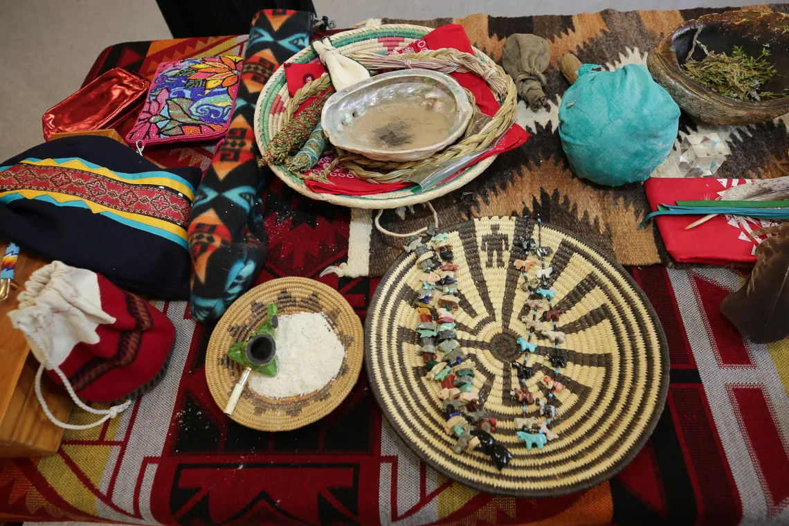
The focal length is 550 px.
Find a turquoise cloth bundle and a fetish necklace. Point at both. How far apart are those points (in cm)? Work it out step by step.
Turquoise cloth bundle: pixel (617, 124), depth ~ 56.2 cm
Fetish necklace: pixel (449, 350), depth ~ 52.7 cm
Gap across the image ~ 28.4 cm
Depth gap = 56.2 - 52.7 = 3.5 cm
Distance = sqrt(gap across the image**2 + depth gap**2) = sqrt(28.4**2 + 3.5**2) = 28.6 cm
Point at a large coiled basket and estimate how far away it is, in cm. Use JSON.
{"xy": [351, 45], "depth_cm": 68.8}
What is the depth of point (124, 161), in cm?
60.6
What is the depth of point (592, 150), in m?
0.586
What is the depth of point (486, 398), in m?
0.524
